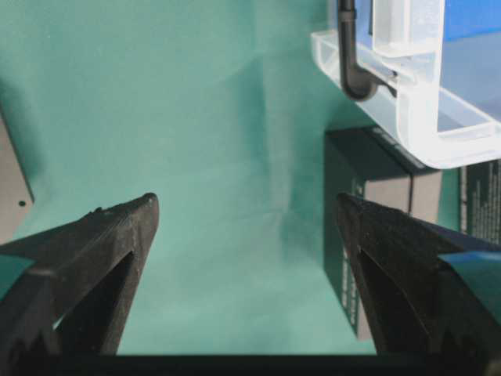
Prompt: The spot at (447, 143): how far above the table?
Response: 0.161 meters

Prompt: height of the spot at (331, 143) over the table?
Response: 0.017 meters

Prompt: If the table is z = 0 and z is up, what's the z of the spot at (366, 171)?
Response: 0.072 meters

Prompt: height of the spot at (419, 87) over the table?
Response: 0.162 meters

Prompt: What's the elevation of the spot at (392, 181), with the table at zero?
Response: 0.087 meters

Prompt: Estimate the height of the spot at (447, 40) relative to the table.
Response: 0.023 meters

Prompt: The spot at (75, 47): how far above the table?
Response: 0.000 meters

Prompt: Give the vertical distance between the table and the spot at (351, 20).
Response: 0.099 meters

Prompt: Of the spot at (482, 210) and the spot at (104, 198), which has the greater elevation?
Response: The spot at (482, 210)

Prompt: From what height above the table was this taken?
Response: 0.358 meters

